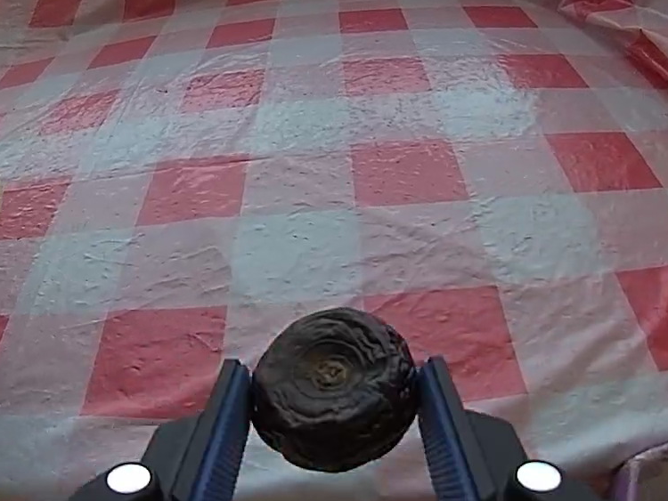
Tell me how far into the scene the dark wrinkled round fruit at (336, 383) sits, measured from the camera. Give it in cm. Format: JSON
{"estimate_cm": 11.4}
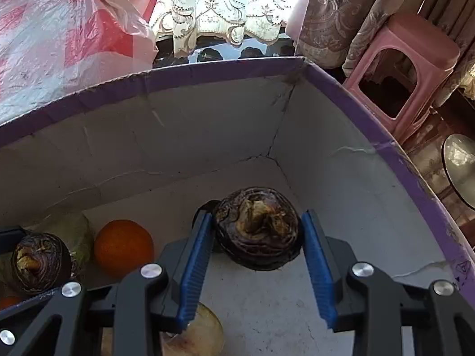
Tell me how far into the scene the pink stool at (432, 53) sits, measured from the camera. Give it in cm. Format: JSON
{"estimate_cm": 72.2}
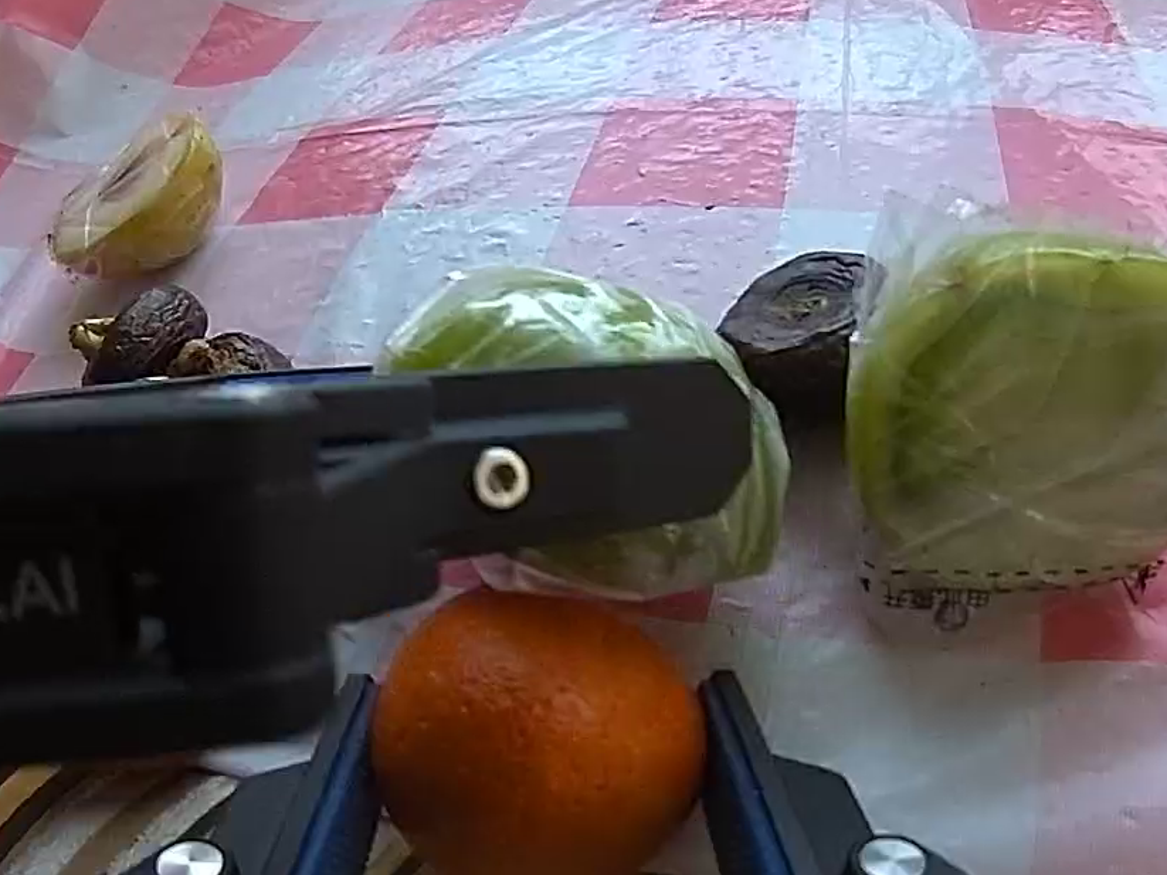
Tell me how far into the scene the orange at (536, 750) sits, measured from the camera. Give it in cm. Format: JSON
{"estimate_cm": 9.5}
